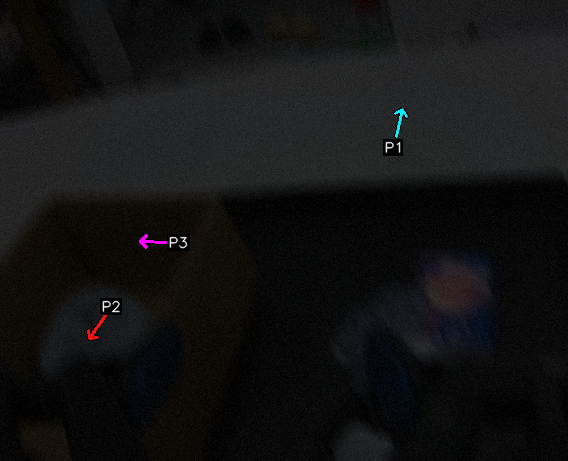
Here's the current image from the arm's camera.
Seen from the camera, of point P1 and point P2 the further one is point P1.
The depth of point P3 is 33.8 cm.
